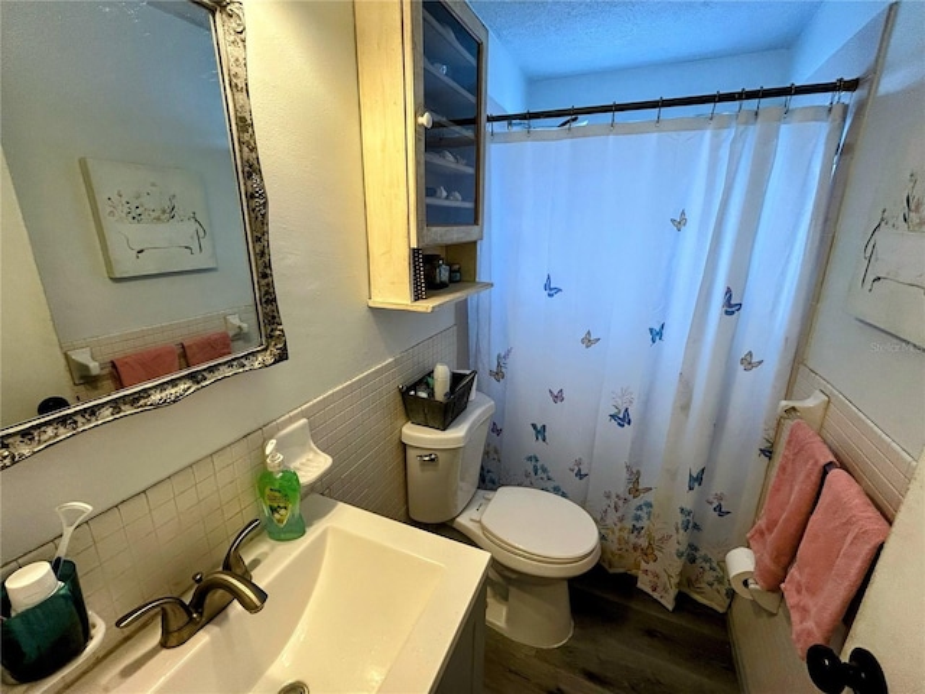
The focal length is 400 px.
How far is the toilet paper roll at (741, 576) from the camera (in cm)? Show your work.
Endpoints: (742, 546), (742, 597)
Actual size ~ 14.9 cm
Size in the image = 597 - 546 = 51 px
Depth = focal length * actual size / size in the image = 400 * 14.9 / 51 = 116.9 cm
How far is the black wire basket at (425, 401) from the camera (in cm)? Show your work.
Endpoints: (398, 389), (472, 389)
Actual size ~ 24.6 cm
Size in the image = 472 - 398 = 74 px
Depth = focal length * actual size / size in the image = 400 * 24.6 / 74 = 133.0 cm
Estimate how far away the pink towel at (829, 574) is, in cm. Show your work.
Endpoints: (862, 491), (797, 653)
Actual size ~ 36.0 cm
Size in the image = sqrt((862 - 797)**2 + (653 - 491)**2) = 175 px
Depth = focal length * actual size / size in the image = 400 * 36.0 / 175 = 82.3 cm
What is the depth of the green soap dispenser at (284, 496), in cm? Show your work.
Endpoints: (273, 439), (285, 541)
Actual size ~ 21.8 cm
Size in the image = sqrt((285 - 273)**2 + (541 - 439)**2) = 103 px
Depth = focal length * actual size / size in the image = 400 * 21.8 / 103 = 84.7 cm
